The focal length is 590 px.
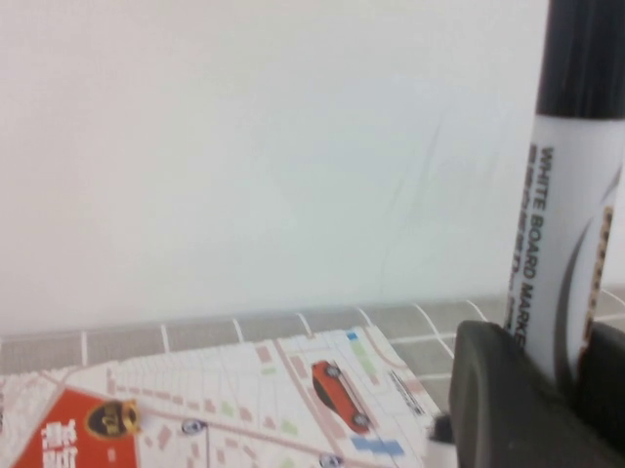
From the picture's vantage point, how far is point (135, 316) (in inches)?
16.05

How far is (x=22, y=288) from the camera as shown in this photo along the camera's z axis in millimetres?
372

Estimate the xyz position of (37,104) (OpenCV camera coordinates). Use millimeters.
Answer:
(-144, -74, 320)

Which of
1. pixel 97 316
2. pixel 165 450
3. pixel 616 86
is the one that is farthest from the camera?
pixel 97 316

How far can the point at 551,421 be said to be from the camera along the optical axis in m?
0.075

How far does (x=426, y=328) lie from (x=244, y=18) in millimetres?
259

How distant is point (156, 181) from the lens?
1.189ft

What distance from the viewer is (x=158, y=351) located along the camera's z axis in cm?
39.3

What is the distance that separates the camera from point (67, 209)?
0.355 meters

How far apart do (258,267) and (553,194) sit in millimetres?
332

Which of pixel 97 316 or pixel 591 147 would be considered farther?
pixel 97 316

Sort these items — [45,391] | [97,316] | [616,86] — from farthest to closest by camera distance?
1. [97,316]
2. [45,391]
3. [616,86]

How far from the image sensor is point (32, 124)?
0.325 meters

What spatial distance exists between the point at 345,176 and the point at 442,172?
0.074 m

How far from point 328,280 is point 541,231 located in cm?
34.6

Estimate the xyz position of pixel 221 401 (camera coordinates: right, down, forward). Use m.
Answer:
(-0.049, 0.091, 0.341)

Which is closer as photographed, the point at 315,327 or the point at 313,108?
the point at 313,108

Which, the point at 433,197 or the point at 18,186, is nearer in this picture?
the point at 18,186

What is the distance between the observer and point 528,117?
16.37 inches

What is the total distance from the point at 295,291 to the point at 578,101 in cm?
35.7

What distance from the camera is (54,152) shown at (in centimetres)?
33.6

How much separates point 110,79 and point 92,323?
167 millimetres

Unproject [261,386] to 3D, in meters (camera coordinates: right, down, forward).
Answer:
(-0.027, 0.087, 0.356)
